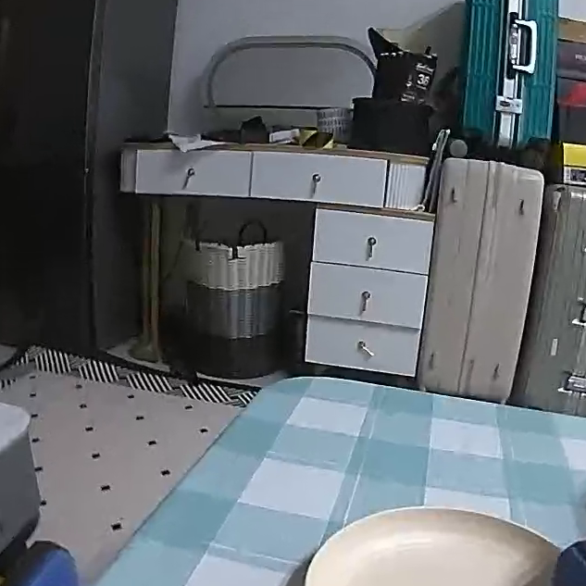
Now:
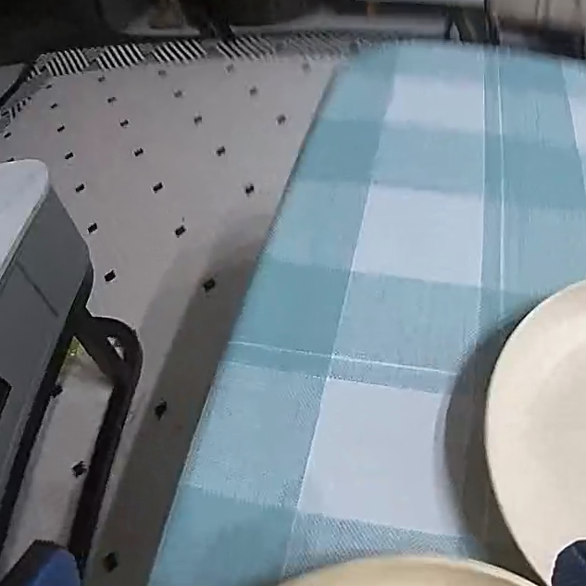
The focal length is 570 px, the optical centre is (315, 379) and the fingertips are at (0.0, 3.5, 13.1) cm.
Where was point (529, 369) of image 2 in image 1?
[351, 557]
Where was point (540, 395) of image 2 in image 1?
[358, 576]
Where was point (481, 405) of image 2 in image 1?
[306, 576]
